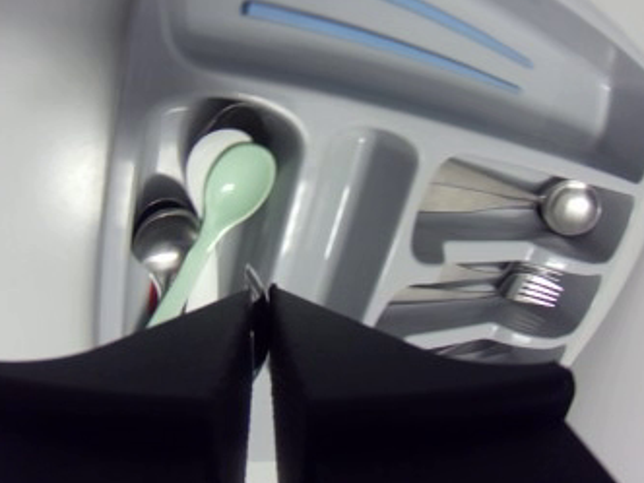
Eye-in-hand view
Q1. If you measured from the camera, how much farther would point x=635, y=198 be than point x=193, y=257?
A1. 0.089 m

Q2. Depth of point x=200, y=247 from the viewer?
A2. 0.184 m

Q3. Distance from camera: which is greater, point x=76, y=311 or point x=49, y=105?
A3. point x=76, y=311

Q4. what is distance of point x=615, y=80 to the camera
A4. 0.274 m

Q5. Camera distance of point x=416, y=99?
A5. 0.211 m

